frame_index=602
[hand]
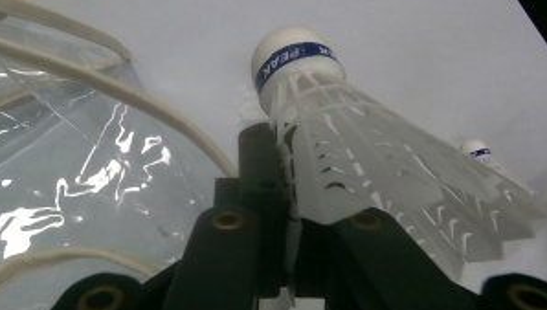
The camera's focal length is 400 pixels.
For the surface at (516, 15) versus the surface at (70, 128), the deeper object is the surface at (516, 15).
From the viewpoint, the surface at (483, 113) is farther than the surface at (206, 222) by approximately 418 millimetres.
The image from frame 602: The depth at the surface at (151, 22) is 361 millimetres.
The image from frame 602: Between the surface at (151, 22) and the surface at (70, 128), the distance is 126 millimetres.
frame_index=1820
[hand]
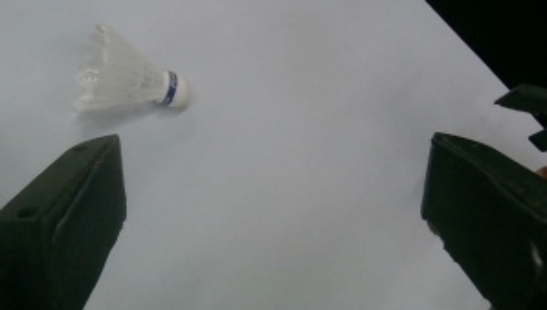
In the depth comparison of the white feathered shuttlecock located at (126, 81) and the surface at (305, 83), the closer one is the white feathered shuttlecock located at (126, 81).
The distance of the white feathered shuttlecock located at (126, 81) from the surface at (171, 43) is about 89 millimetres.
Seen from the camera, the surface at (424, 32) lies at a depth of 494 millimetres.
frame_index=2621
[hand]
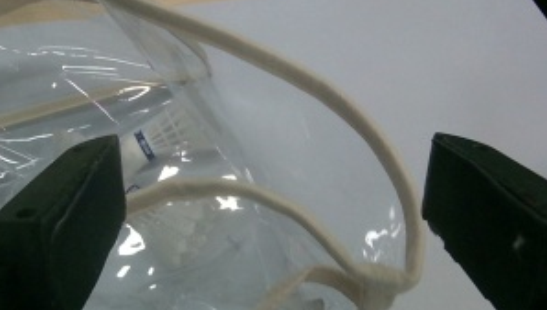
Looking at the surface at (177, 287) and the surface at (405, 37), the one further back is the surface at (405, 37).
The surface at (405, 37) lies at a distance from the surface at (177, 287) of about 379 millimetres.
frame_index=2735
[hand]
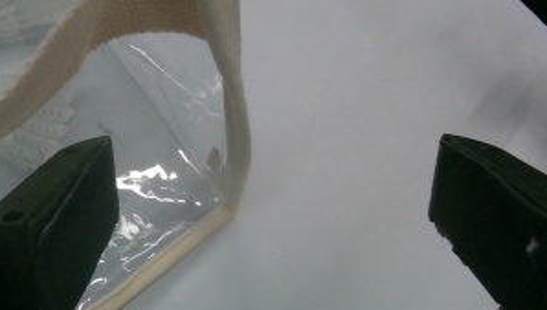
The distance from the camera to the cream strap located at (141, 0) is 102 millimetres.
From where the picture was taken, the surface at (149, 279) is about 215 millimetres away.
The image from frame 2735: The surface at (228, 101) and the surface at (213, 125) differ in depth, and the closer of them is the surface at (228, 101).
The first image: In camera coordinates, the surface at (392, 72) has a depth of 456 millimetres.
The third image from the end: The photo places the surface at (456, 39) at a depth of 514 millimetres.
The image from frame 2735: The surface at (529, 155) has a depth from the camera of 422 millimetres.
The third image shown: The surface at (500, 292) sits 79 millimetres from the camera.
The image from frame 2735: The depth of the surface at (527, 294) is 73 millimetres.
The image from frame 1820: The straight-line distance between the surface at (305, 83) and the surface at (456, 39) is 251 millimetres.
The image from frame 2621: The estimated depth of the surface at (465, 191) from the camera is 87 millimetres.
